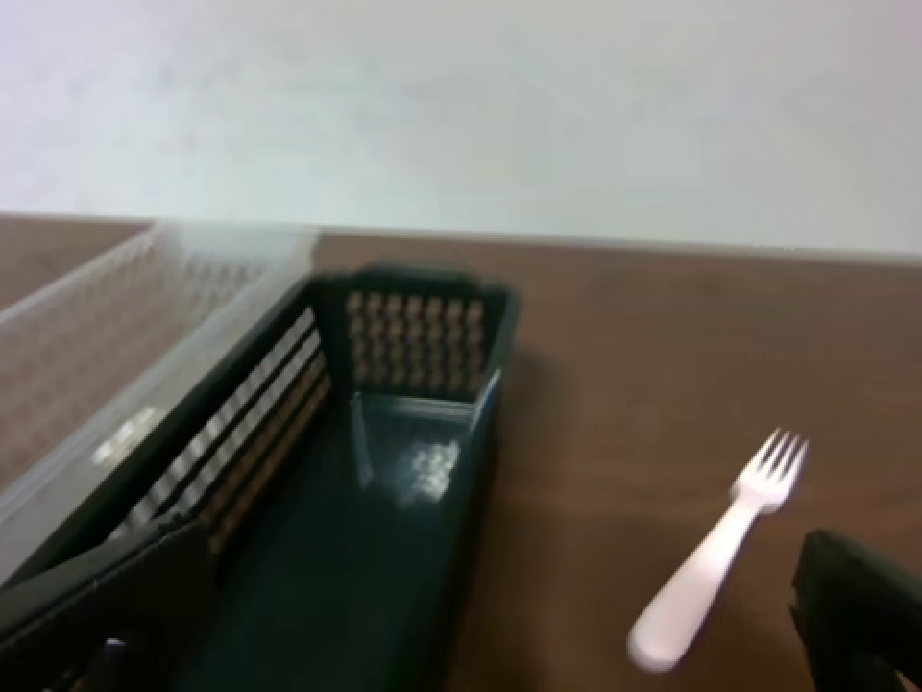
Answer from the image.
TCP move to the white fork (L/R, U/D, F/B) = right by 3 inches / down by 6 inches / forward by 5 inches
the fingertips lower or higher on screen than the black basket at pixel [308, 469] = lower
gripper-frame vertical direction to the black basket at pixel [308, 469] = down
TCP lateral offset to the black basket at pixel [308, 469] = left by 4 inches
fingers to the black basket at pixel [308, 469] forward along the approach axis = 8 inches
